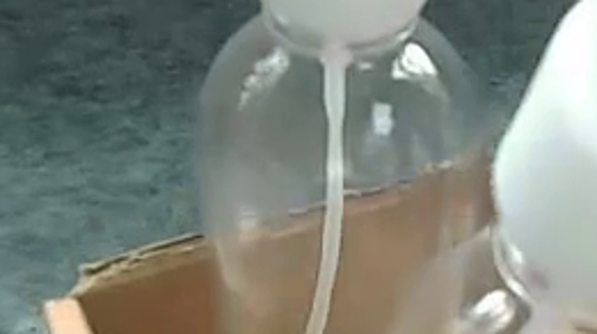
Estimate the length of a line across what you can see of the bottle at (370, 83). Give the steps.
Real span ≈ 3.7 cm
Edge pixels: (207, 83), (474, 83)
Apparent span = 474 - 207 = 267 px
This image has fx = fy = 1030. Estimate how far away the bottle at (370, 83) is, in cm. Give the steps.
Depth = focal length × real span / apparent span = 1030 × 3.7 / 267 = 14.3 cm
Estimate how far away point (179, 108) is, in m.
0.283
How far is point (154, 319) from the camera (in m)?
0.189
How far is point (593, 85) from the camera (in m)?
0.078
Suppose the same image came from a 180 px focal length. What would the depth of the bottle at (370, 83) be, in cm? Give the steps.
Depth = focal length × real span / apparent span = 180 × 3.7 / 267 = 2.5 cm
